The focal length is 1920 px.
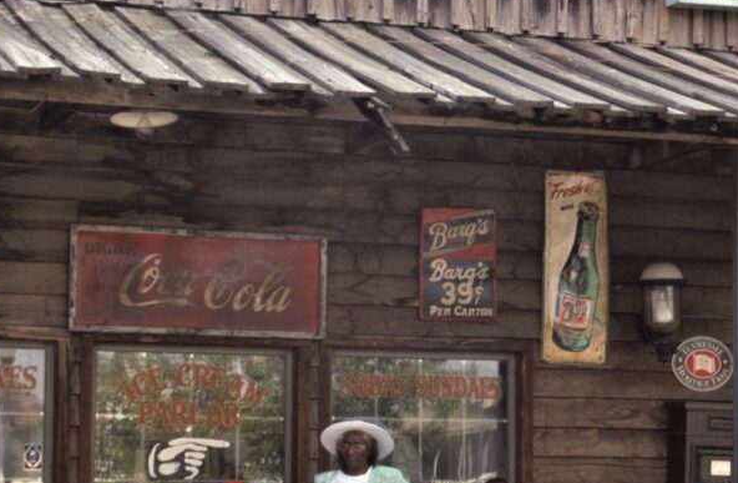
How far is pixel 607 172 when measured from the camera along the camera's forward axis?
1201 centimetres

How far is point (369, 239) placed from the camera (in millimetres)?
11541

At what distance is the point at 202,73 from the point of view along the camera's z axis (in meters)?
9.20

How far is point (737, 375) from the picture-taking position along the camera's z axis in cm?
1038

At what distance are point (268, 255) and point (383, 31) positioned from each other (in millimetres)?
1462

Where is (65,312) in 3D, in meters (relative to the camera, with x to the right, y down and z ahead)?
(-1.71, 0.40, 10.90)

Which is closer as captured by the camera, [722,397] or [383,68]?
[383,68]

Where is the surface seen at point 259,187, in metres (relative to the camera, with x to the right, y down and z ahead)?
(-0.64, -0.32, 11.36)

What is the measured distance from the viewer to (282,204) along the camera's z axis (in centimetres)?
1139

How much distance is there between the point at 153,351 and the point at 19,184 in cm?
122

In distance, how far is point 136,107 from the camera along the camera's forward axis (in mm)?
9158

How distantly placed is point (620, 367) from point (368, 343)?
5.42 ft

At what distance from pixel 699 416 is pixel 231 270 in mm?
3085

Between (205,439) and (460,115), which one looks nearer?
(460,115)

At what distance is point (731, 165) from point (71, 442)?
4560 mm

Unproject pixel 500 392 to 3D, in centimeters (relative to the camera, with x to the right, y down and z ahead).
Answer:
(81, 93, 1185)

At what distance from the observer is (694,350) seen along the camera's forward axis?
477 inches

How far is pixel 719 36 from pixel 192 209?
137 inches

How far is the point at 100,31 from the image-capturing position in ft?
33.4

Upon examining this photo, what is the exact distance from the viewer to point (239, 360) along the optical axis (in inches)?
447
